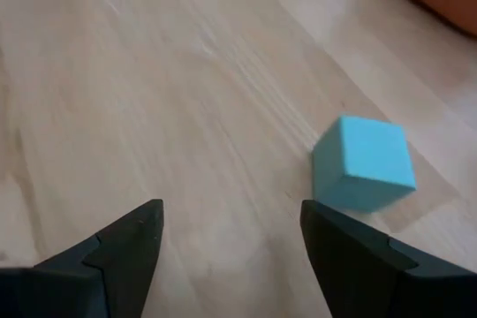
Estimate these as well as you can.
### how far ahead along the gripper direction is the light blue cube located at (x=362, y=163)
10 millimeters along the approach axis.

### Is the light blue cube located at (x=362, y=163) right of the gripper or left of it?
Pretty sure it's right.

